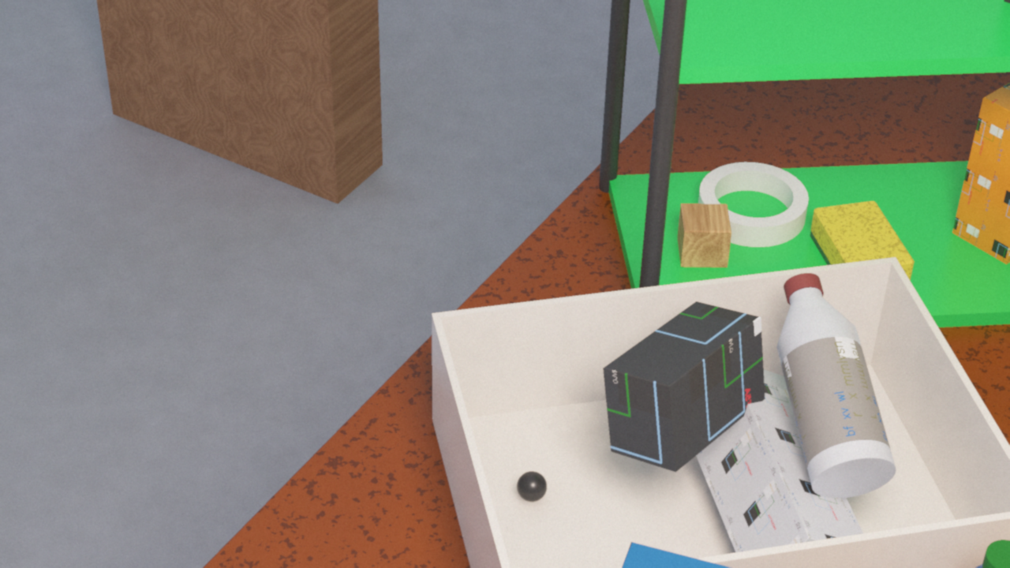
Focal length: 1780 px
Give the depth of the bottle at pixel (832, 395) relative to the camera. Give it in cm. Tell me briefly. -> 134 centimetres from the camera.
depth from camera for the ball at pixel (532, 486)
Give it in cm. Answer in a sentence. -> The ball at pixel (532, 486) sits about 143 centimetres away.
Which one is more in the foreground, the sponge at pixel (857, 235) or pixel (443, 337)? Tell me briefly. -> pixel (443, 337)
Work out how far the block at pixel (704, 235) is from the camera's viewpoint. Give it in cm. Tell me briefly. -> Close to 164 centimetres.
